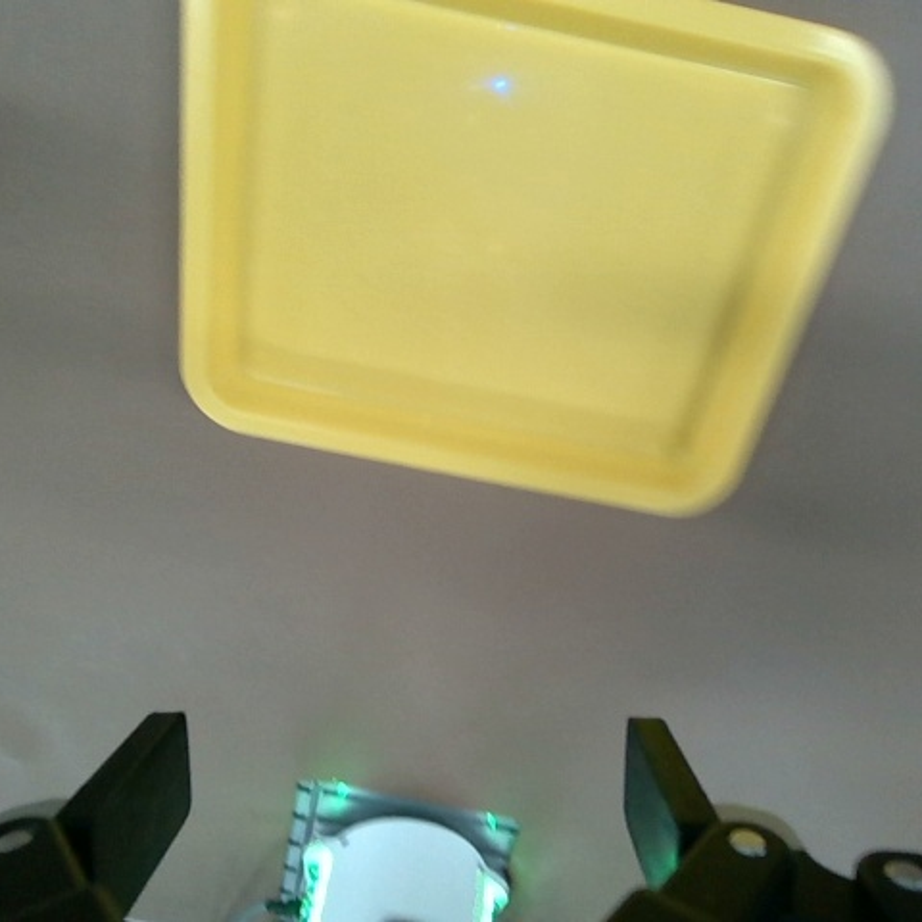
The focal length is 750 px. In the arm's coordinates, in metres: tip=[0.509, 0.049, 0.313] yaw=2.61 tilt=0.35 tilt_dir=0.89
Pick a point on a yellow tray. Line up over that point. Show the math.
Yellow tray: pixel (509, 241)
Spot straight below the gripper: (469, 331)
Error right in the picture ≈ 0.024 m
Error up in the picture ≈ 0.052 m
Picture right, in the arm's axes = (cos(yaw), sin(yaw)) = (cos(2.61), sin(2.61)) = (-0.862, 0.507)
Picture up, in the arm's axes = (-sin(yaw), cos(yaw)) = (-0.507, -0.862)
Move = error right × picture right + error up × picture up = 0.024 × (-0.862, 0.507) + 0.052 × (-0.507, -0.862) = (-0.047, -0.033) m
New position = tip + move = (0.509, 0.049) + (-0.047, -0.033) = (0.462, 0.016) m
Length of the move = √((-0.047)² + (-0.033)²) = 0.057 m
Lined up to begin with (within 0.02 m)? 0.057 ≥ 0.02, so no
